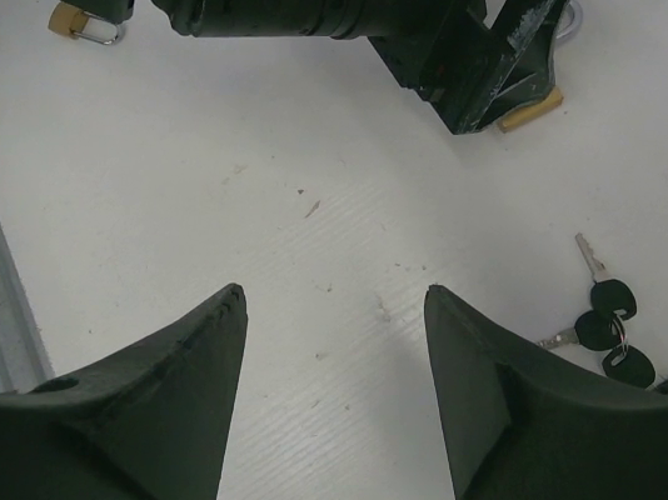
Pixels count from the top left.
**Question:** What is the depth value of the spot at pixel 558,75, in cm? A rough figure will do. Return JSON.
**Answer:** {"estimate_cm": 31}

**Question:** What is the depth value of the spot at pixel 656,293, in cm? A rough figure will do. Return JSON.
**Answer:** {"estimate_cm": 27}

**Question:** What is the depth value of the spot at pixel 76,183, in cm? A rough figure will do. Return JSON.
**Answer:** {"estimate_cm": 40}

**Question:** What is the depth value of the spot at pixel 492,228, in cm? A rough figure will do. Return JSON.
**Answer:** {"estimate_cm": 30}

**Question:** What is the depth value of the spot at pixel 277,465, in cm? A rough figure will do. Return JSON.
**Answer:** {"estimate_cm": 31}

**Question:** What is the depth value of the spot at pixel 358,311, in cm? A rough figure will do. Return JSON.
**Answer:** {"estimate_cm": 31}

